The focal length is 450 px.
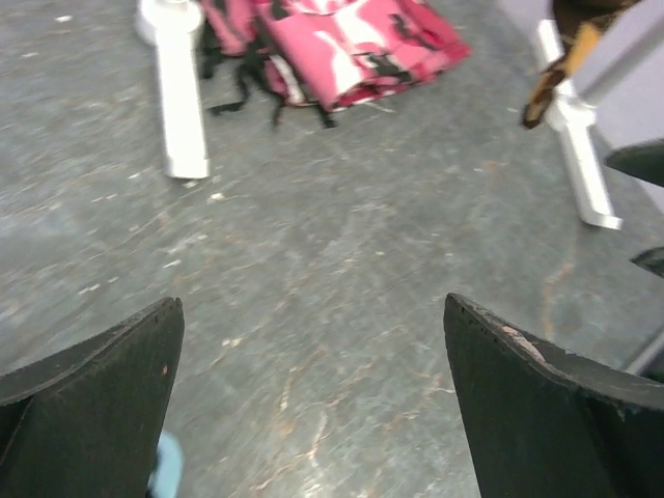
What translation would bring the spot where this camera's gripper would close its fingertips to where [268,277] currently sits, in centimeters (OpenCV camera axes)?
(-4.7, 0.5, 22.7)

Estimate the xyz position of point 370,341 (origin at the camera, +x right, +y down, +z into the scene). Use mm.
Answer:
(33, 80, 387)

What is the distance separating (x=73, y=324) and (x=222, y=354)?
106mm

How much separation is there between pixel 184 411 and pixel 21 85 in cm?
30.0

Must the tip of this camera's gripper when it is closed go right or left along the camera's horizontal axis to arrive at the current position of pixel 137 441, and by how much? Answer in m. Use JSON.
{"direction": "left", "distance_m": 0.041}

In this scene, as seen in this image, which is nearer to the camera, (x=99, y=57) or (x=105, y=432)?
(x=105, y=432)

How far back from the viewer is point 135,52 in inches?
16.60

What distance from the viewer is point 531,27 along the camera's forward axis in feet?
2.375

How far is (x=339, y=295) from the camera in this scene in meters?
0.395

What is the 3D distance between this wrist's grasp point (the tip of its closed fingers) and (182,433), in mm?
212

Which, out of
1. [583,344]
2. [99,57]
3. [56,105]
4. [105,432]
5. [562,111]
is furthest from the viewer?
[562,111]

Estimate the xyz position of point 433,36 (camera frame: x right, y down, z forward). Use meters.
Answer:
(0.123, -0.259, 0.550)

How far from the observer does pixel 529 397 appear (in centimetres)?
8.9

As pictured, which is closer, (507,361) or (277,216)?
(507,361)

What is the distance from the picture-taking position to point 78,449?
0.266ft

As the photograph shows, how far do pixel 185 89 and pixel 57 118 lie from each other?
108 mm

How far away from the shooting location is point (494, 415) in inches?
4.22

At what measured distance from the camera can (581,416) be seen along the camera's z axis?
0.236 feet

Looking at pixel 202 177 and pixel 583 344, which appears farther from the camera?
pixel 583 344

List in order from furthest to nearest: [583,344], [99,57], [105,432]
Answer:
[583,344] > [99,57] > [105,432]

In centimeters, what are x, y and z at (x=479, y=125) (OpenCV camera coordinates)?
(18.7, -15.7, 57.3)

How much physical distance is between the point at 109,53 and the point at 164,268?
0.725 feet

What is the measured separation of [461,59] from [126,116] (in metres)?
0.451

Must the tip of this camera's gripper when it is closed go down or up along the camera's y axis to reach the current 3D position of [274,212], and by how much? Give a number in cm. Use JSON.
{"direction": "up", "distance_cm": 5.2}

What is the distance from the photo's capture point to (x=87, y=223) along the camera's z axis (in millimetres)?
338

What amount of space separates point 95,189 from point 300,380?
8.76 inches

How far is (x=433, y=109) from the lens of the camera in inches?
21.73
